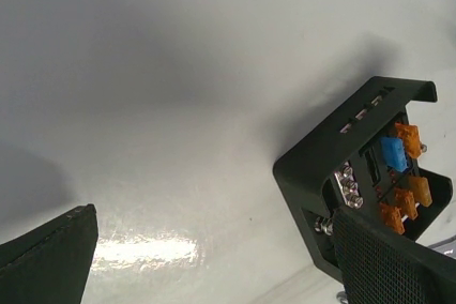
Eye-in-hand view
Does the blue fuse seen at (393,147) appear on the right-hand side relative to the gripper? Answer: yes
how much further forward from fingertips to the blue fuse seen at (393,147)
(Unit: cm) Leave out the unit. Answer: 5.4
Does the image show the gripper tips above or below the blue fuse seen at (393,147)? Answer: below
